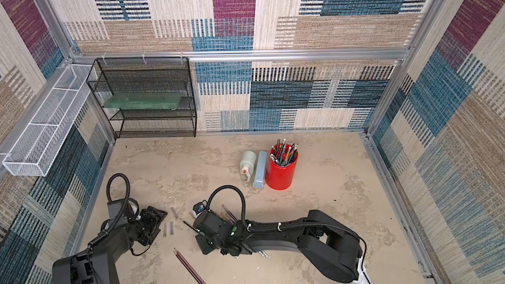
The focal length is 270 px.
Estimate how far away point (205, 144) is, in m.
1.20
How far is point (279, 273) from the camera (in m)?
0.84
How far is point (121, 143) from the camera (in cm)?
119.0
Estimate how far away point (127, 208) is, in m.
0.77
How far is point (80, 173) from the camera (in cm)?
101.8
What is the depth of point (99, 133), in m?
1.18
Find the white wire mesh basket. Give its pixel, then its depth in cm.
(33, 154), 71.3 cm
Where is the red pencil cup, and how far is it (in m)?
(278, 179), 1.040 m
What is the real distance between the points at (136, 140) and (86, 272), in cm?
80.0
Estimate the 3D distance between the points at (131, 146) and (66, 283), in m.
0.81
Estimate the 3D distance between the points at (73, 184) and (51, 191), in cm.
12.0
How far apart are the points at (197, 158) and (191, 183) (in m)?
0.13
